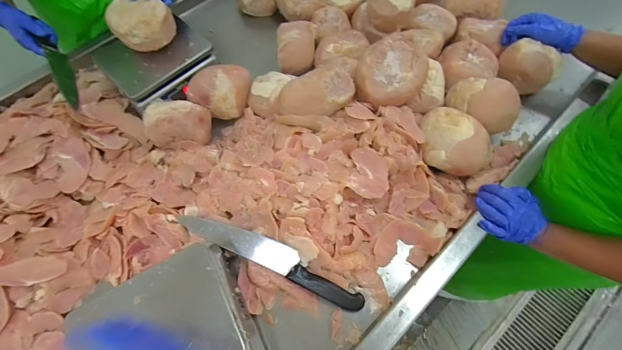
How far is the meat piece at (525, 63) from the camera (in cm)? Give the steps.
Edges: (556, 49), (519, 94)
Real span across the view ~ 13.0 cm
Span in the image = sqrt((556 - 519)**2 + (94 - 49)**2) = 58 px
Focal length ~ 300 px
Depth = focal length * real span / span in the image = 300 * 13.0 / 58 = 67.2 cm
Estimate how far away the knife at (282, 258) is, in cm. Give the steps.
Edges: (178, 216), (362, 308)
Real span across the view ~ 37.1 cm
Span in the image = sqrt((362 - 178)**2 + (308 - 216)**2) = 206 px
Depth = focal length * real span / span in the image = 300 * 37.1 / 206 = 54.0 cm
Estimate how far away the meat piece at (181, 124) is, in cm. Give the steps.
Edges: (143, 124), (211, 124)
Real span across the view ~ 14.9 cm
Span in the image = 211 - 143 = 68 px
Depth = focal length * real span / span in the image = 300 * 14.9 / 68 = 65.7 cm
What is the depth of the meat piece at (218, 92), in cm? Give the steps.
Edges: (185, 93), (249, 92)
Real span across the view ~ 14.7 cm
Span in the image = sqrt((249 - 185)**2 + (93 - 92)**2) = 64 px
Depth = focal length * real span / span in the image = 300 * 14.7 / 64 = 68.9 cm
